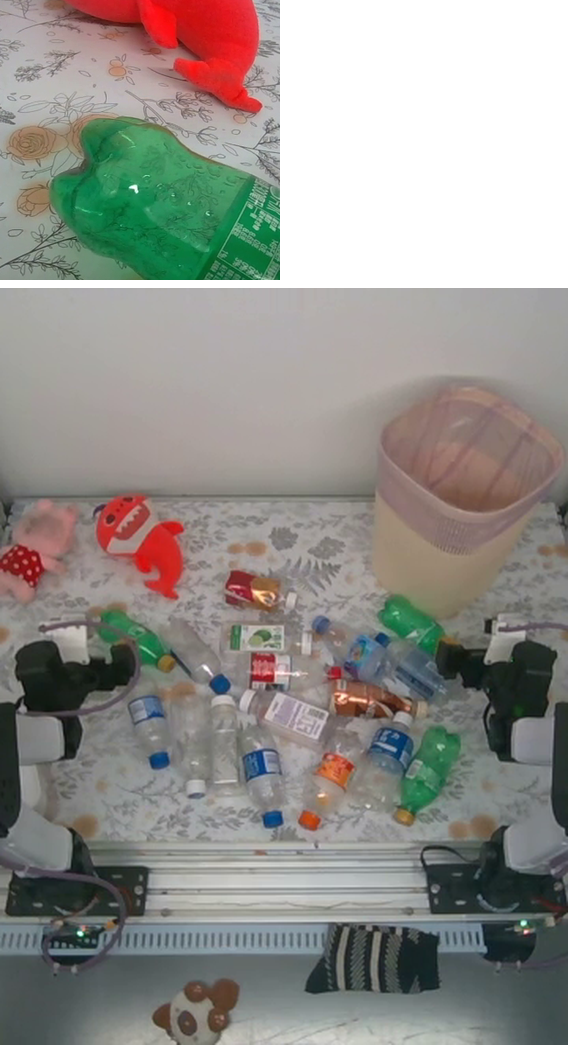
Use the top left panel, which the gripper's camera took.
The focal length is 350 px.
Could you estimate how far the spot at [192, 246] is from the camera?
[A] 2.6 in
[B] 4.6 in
B
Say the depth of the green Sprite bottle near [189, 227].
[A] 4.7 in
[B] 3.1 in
A
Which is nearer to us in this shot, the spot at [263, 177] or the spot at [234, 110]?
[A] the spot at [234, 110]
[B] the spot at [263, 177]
B
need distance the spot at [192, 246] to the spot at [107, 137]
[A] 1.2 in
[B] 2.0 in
B
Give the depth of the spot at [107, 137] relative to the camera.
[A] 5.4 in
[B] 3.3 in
A
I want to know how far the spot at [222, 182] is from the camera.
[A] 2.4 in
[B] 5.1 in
B
